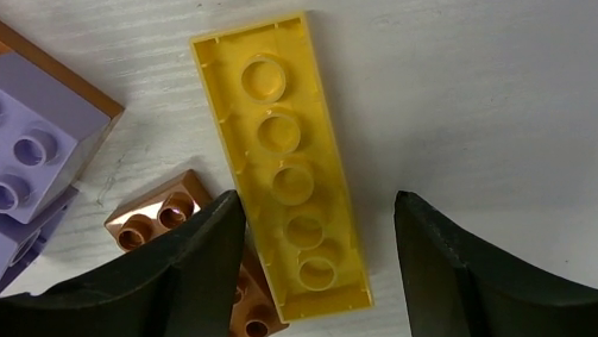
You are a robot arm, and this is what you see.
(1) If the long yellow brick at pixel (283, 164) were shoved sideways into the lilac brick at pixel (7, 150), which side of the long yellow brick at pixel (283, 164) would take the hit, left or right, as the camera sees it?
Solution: Left.
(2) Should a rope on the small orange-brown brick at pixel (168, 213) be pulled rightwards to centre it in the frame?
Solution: Yes.
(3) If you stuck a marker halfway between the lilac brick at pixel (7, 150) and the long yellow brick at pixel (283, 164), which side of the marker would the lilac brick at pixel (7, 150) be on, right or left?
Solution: Left.
